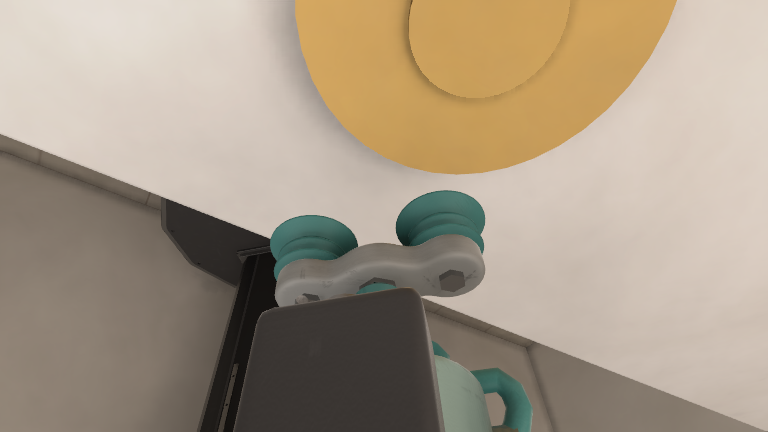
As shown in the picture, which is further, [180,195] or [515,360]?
[515,360]

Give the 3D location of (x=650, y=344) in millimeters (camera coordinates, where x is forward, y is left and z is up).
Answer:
(638, -411, -198)

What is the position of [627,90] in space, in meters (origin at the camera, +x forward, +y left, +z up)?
(0.353, -0.208, 0.107)

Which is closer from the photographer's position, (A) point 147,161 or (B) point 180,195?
(A) point 147,161

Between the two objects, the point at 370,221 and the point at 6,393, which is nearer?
the point at 370,221

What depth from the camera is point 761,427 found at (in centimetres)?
89.2

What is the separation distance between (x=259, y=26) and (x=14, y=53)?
18.7 cm

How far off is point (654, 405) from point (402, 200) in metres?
1.577

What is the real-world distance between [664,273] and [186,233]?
1050 mm

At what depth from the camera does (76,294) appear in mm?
1060

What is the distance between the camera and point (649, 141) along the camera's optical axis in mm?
389

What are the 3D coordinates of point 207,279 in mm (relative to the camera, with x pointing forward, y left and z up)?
(1301, 555, -200)

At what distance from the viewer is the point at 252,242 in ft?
3.708

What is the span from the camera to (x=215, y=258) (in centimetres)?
116.5

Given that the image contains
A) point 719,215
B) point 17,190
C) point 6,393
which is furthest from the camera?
point 17,190

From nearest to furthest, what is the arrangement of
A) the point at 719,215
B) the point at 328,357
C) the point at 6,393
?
the point at 328,357, the point at 719,215, the point at 6,393

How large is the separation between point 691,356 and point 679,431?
1000mm

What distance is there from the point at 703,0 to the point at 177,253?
136.1cm

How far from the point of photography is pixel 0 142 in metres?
1.177

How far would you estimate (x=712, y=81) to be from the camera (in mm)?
351

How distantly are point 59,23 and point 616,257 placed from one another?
58.3 centimetres

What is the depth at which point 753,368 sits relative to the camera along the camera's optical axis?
70.6 cm

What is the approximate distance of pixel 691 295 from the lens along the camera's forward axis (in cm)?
55.7
